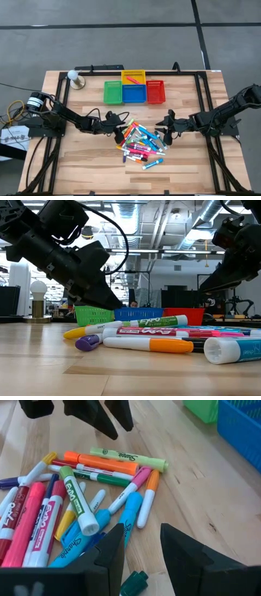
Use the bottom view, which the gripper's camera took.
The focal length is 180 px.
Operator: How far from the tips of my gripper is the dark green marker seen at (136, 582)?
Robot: 0.073 m
